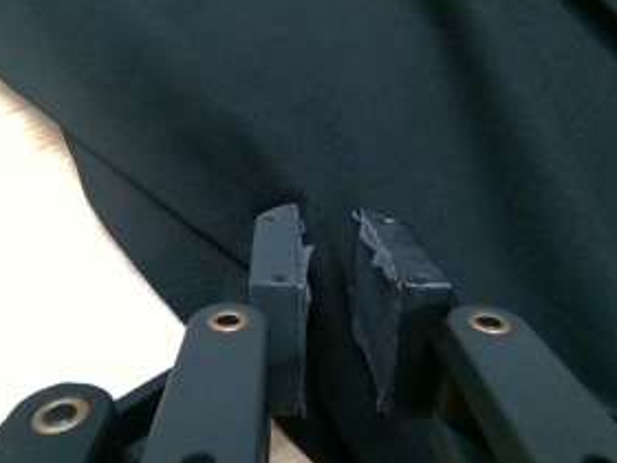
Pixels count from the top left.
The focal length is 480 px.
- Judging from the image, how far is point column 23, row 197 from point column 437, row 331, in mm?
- The distance is about 101 millimetres.
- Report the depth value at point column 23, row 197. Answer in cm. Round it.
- 11 centimetres from the camera.
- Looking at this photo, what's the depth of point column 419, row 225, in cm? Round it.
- 11 centimetres, roughly.
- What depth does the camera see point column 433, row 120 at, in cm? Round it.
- Somewhere near 13 centimetres.
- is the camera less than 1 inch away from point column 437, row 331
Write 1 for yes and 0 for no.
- 0
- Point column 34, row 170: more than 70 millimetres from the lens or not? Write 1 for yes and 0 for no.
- 1
